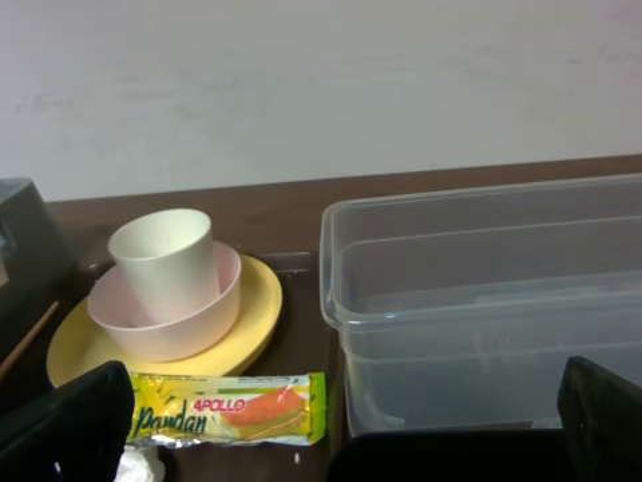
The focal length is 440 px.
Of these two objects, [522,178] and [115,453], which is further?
[522,178]

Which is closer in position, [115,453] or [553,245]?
[115,453]

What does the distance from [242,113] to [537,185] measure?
1.302 ft

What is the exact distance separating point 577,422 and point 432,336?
129 mm

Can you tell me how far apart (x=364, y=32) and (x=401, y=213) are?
31.1 cm

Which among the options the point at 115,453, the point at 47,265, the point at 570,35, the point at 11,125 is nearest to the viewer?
the point at 115,453

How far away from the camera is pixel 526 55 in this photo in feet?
1.708

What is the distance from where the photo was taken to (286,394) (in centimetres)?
28.5

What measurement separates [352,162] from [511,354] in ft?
1.387

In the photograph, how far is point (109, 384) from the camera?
0.303ft

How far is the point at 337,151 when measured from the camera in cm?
59.8

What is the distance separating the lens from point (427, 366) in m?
0.227

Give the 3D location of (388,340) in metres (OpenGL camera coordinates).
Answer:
(0.034, -0.050, -0.216)

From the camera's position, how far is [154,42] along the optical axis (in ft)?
1.773

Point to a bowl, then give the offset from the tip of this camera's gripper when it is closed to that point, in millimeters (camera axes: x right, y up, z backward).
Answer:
[181,315], offset (-108, -21, -234)

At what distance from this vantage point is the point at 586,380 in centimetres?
8.1

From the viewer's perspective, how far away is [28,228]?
0.433 m

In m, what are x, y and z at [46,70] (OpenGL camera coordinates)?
(-0.353, 0.220, -0.566)
